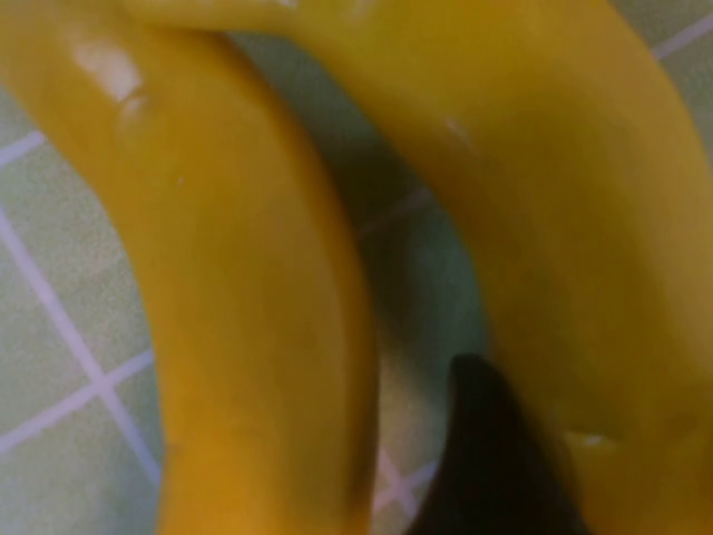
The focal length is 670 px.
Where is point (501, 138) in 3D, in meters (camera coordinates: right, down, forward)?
(0.019, -0.019, 0.089)

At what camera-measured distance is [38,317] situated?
14.3 cm

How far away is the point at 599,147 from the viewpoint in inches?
3.41

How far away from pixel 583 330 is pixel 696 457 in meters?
0.022

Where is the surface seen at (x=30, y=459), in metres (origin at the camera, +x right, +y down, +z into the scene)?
(-0.069, 0.038, 0.145)

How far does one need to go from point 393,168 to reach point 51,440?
0.301 ft

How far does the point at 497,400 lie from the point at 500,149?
0.035 meters

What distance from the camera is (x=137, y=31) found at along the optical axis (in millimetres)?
100

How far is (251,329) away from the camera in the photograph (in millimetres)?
100

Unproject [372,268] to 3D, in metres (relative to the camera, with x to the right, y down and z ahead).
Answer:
(0.004, -0.003, 0.136)

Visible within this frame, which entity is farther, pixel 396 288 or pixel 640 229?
pixel 396 288

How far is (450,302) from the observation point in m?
0.136

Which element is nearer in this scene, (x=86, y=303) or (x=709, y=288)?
(x=709, y=288)

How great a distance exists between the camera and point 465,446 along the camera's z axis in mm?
85

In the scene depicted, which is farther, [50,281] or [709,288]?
[50,281]

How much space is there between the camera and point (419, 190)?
0.135 meters

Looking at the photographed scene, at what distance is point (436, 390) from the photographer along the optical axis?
0.448 ft

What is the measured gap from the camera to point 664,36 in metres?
0.135

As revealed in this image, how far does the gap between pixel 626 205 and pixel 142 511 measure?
0.112 metres
